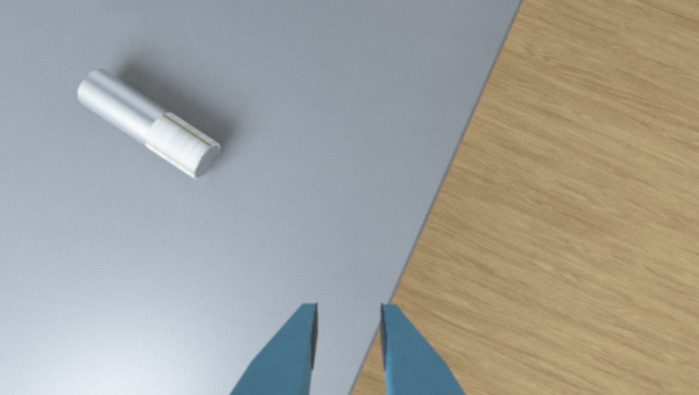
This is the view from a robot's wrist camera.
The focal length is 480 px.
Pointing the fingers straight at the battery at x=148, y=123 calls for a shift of 10 cm to the left and 6 cm up.
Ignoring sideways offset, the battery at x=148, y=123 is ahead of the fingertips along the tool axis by 9 cm.
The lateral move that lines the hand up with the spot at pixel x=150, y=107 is 10 cm to the left.
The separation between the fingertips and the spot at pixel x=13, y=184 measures 20 cm.
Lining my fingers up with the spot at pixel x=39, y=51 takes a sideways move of 17 cm to the left.
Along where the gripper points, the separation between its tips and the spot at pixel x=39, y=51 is 12 cm.
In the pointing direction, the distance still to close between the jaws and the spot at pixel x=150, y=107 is 9 cm.
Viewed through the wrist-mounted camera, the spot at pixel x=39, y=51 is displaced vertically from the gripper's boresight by 9 cm up.
